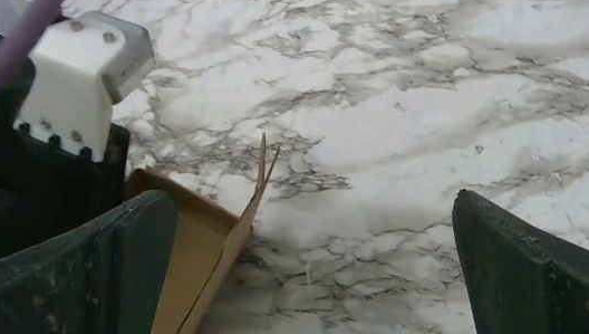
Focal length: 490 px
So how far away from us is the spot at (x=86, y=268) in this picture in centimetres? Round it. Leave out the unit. 10
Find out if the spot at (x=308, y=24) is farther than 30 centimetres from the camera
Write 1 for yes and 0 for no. 1
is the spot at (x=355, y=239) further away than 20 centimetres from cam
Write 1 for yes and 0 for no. 1
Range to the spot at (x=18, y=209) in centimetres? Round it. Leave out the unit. 23
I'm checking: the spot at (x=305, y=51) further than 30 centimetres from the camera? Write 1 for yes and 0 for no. 1
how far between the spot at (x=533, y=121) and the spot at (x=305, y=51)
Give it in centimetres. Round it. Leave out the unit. 23
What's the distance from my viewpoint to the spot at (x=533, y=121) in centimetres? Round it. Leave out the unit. 35
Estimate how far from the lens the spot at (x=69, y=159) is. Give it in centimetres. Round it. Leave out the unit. 26
